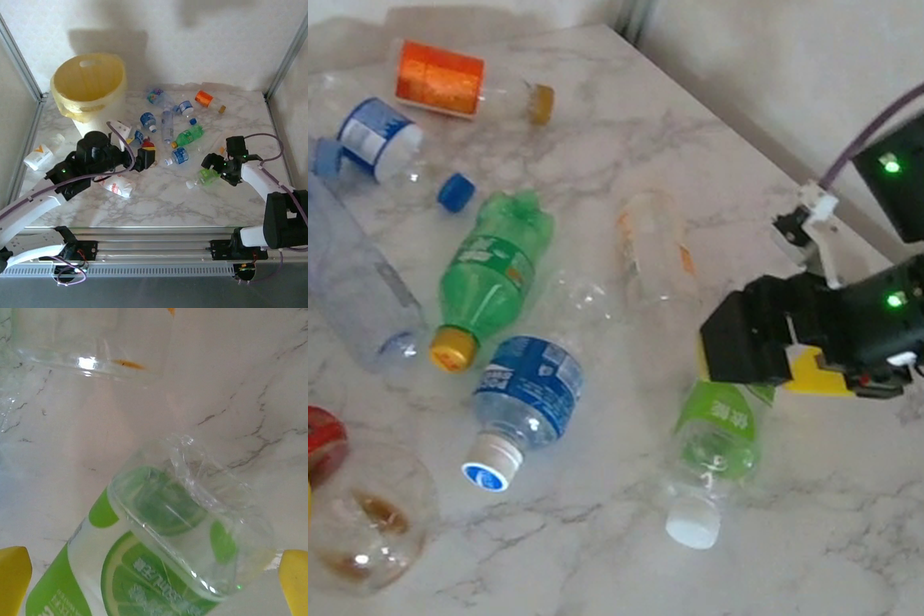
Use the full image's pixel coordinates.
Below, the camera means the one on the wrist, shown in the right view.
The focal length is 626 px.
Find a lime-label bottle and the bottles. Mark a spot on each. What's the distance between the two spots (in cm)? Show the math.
Lime-label bottle: at (721, 433), depth ≈ 40.9 cm
Bottles: at (497, 247), depth ≈ 44.6 cm
Difference in the image plane ≈ 19.7 cm
Depth difference = 44.6 - 40.9 = 3.7 cm
Total distance = √(difference in the image plane² + depth difference²) = √(19.7² + 3.7²) = 20.0 cm
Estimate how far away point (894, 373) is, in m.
0.39
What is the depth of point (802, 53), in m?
0.72
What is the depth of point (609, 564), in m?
0.39
